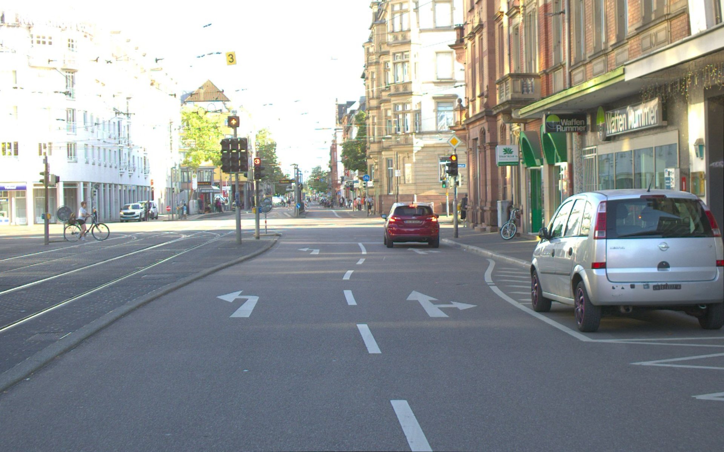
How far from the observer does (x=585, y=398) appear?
995 centimetres

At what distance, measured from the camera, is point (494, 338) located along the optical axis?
14093 mm

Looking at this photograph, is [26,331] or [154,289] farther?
[154,289]

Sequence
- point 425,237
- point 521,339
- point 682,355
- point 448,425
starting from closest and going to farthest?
point 448,425
point 682,355
point 521,339
point 425,237

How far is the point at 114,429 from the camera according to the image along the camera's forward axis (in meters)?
8.45

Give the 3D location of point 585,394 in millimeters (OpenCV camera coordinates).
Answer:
(1784, 1367, 10228)

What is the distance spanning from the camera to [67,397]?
9.77 metres

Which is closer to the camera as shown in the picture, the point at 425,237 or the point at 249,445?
the point at 249,445

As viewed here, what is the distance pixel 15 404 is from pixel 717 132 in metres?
17.5

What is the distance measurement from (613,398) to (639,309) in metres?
4.62

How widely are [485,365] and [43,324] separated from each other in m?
5.69

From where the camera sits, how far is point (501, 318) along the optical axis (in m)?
16.5

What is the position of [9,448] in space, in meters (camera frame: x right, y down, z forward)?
(-2.13, 1.37, 7.86)

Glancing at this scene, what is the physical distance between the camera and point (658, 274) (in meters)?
14.3

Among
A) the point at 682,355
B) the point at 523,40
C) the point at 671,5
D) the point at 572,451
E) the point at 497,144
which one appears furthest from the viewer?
the point at 497,144

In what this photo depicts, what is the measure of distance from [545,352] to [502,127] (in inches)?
1524

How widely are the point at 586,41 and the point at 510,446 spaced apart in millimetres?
29359

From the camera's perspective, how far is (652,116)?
91.1 ft

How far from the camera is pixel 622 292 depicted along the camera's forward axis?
14.3 meters

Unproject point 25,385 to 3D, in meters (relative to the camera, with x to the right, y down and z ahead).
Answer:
(-2.69, 1.31, 10.39)

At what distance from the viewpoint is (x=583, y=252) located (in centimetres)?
1515

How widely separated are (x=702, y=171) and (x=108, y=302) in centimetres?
1234

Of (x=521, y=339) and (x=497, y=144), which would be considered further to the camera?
(x=497, y=144)
